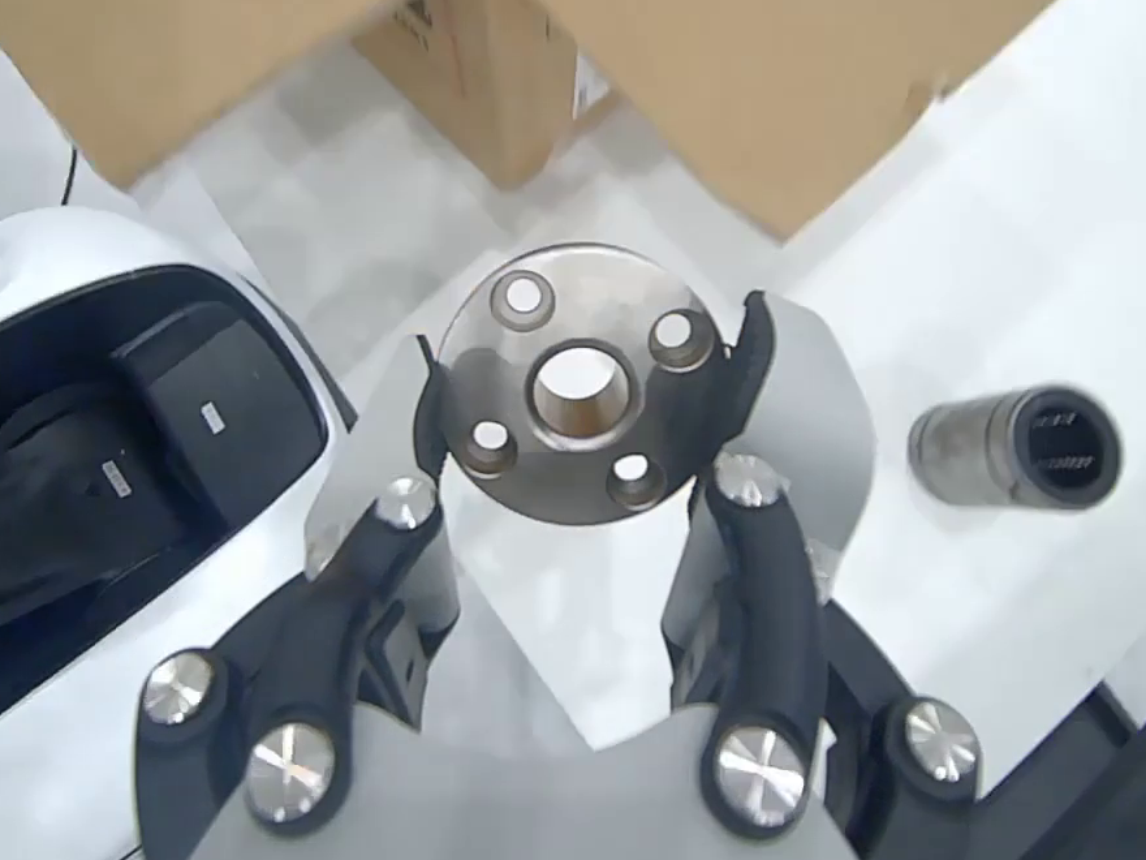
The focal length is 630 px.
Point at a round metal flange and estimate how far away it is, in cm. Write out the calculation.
Location: (571, 332)
Endpoints: (557, 523), (595, 245)
Apparent span = sqrt((595 - 557)^2 + (523 - 245)^2) = 281 px
Actual span ≈ 5.4 cm
Distance from the camera = focal length * actual span / apparent span = 630 * 5.4 / 281 = 12.1 cm
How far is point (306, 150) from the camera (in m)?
0.33
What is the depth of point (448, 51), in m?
0.24
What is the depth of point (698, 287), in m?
0.32
